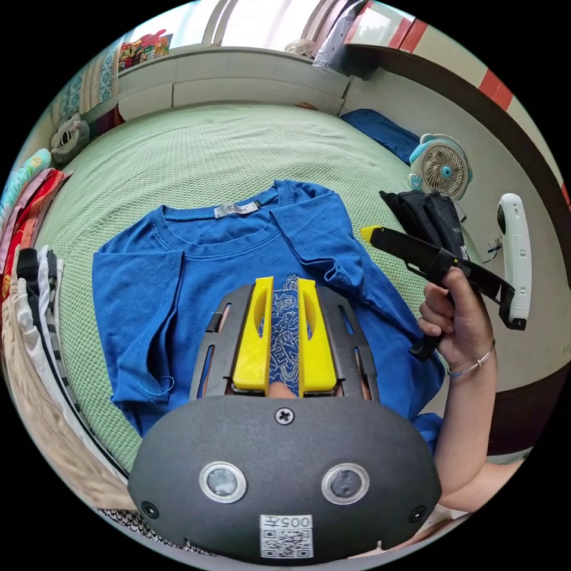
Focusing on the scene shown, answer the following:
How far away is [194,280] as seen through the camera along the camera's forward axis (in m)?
0.203

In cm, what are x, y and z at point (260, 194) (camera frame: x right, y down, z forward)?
(-5.3, -18.0, 28.9)

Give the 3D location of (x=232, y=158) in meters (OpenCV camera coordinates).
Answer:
(-0.138, -0.324, 0.327)

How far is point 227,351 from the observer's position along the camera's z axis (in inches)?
2.81

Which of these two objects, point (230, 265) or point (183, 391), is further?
point (230, 265)

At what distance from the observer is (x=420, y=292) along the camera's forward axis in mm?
299

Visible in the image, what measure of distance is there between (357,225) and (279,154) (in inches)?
11.77

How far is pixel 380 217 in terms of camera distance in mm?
352

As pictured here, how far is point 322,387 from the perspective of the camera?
0.203ft

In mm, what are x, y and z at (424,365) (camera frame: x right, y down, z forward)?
(257, 144, 230)

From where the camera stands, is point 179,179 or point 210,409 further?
point 179,179

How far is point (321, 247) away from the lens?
268 millimetres

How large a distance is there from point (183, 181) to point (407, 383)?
57.2 centimetres

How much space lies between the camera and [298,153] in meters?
0.397

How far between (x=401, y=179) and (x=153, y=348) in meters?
0.974

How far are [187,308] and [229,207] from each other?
177 millimetres

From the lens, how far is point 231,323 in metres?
0.085

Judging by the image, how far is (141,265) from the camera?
18.3 centimetres

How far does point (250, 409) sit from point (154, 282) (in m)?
0.223

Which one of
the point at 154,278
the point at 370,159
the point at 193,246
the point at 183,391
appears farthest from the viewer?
the point at 370,159

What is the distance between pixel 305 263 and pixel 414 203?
1.114 ft

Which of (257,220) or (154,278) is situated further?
(257,220)

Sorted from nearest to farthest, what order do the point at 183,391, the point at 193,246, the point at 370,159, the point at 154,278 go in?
the point at 183,391, the point at 154,278, the point at 193,246, the point at 370,159
